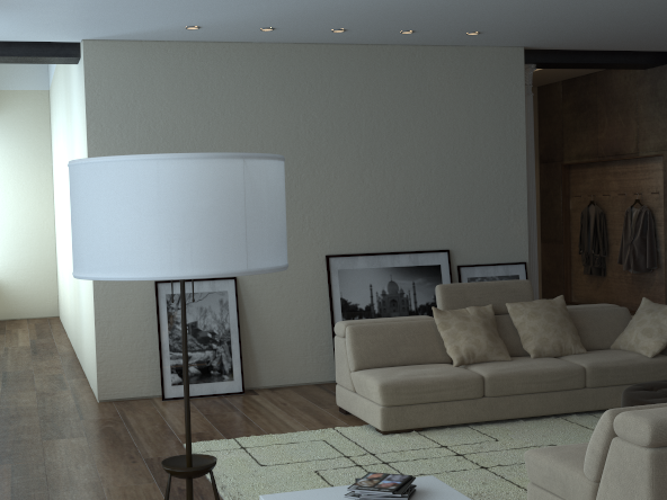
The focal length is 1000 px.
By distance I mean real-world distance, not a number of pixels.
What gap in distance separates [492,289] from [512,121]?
89.8 inches

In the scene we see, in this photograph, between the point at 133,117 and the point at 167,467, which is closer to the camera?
the point at 167,467

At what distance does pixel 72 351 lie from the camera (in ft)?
37.3

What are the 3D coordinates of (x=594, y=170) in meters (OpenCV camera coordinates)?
(3.04, -0.93, 11.73)

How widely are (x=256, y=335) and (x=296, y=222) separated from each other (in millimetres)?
1044

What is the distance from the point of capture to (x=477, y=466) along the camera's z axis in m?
5.83

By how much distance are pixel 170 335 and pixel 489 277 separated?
3.00 metres

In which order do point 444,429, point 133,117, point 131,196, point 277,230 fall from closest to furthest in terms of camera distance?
point 131,196
point 277,230
point 444,429
point 133,117

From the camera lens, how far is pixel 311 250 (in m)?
8.79

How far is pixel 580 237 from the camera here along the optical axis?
1195cm

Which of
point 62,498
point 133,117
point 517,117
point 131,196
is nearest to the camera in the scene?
point 131,196

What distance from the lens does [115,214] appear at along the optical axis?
9.64 ft

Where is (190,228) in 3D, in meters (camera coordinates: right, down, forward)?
(-0.42, -0.06, 2.92)

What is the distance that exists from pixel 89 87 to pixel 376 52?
8.34 ft

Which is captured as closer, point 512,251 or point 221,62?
point 221,62

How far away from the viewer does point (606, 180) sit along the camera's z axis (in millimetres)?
11496

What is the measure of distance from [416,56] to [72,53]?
3.02m

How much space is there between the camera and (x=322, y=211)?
28.9 feet

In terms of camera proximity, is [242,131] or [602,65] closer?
[242,131]

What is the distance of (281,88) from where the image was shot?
28.4 feet

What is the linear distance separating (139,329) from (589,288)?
5.89 metres

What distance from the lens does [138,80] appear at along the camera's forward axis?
27.2 feet

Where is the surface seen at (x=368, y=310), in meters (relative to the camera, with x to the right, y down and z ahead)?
(0.31, 0.53, 8.86)
